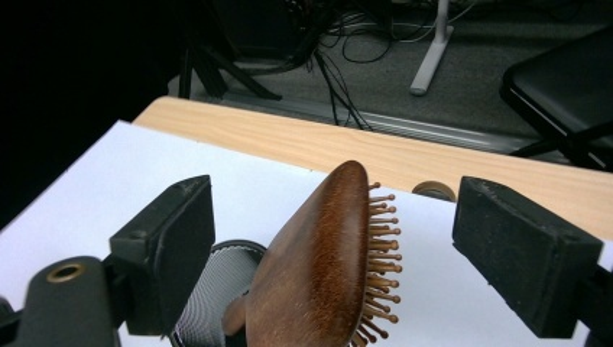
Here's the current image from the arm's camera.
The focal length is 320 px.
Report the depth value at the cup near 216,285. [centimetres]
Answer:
Approximately 26.8 centimetres.
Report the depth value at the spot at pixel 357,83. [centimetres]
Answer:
Approximately 151.7 centimetres.
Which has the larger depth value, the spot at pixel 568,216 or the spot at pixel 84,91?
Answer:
The spot at pixel 84,91.
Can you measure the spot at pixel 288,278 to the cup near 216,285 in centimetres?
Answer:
Approximately 15.9 centimetres.
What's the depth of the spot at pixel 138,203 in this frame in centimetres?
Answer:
Approximately 43.6 centimetres.
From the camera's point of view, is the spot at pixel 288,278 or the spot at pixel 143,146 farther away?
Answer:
The spot at pixel 143,146.
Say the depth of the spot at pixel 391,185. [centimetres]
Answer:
Approximately 38.7 centimetres.
